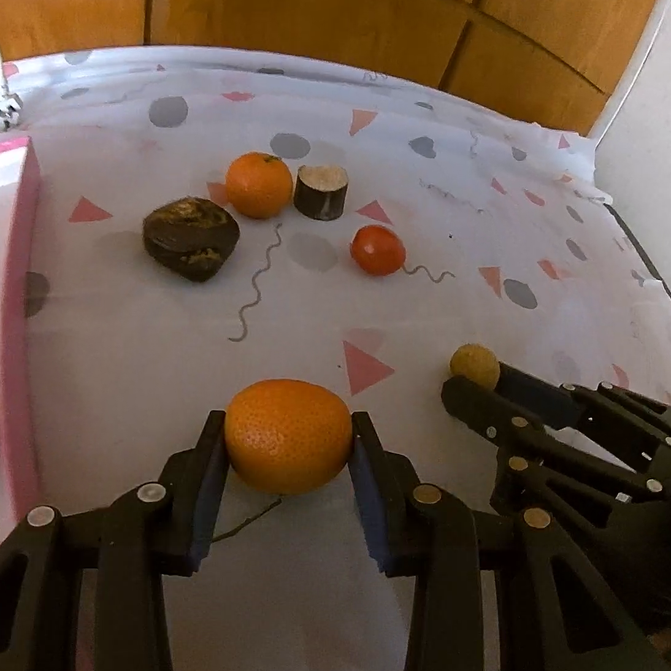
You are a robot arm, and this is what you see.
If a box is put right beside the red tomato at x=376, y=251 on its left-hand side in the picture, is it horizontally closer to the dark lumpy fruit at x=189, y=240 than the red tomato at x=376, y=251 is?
yes

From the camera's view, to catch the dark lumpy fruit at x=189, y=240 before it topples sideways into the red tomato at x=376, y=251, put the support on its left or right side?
right

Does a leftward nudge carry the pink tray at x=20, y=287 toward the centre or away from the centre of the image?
away from the centre

